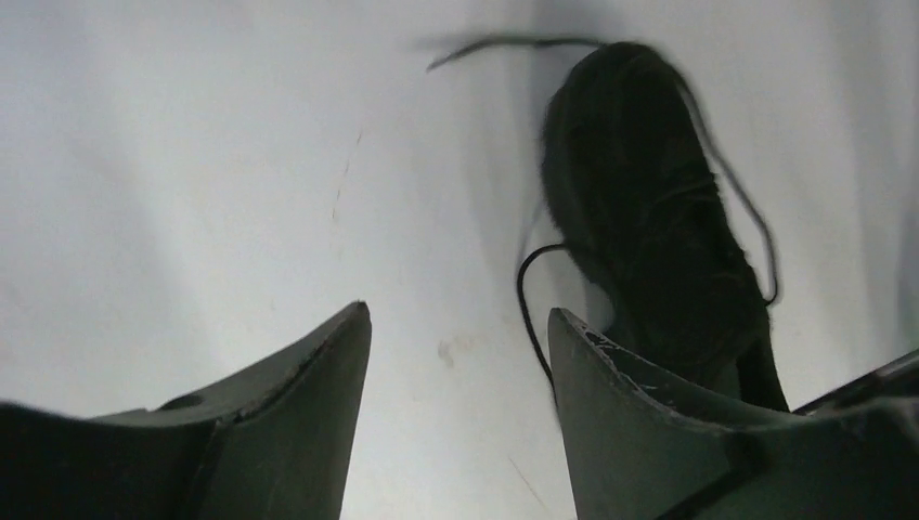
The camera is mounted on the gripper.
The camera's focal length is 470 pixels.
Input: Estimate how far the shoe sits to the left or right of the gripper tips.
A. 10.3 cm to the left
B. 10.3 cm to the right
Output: B
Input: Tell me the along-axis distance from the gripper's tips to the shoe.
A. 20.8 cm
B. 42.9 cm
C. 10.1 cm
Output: C
